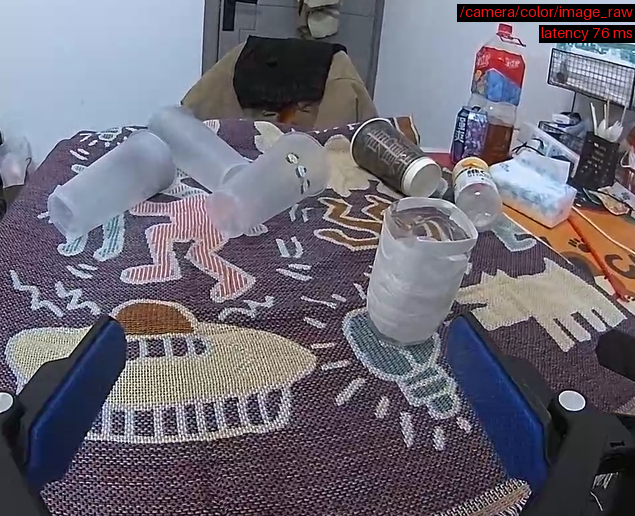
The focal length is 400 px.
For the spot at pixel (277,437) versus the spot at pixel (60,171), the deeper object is the spot at pixel (60,171).
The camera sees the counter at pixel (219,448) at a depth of 223 mm.
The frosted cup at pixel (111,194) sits 404 mm from the camera.
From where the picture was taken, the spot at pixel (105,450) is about 201 mm away.
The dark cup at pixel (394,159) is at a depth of 554 mm.
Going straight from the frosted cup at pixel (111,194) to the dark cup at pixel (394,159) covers 378 mm.
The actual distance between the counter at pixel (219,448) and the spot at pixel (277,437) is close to 36 mm.
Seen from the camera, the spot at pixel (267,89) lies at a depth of 1102 mm.
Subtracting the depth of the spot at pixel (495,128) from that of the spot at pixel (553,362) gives -422 mm.
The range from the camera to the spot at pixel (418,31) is 1547 mm.
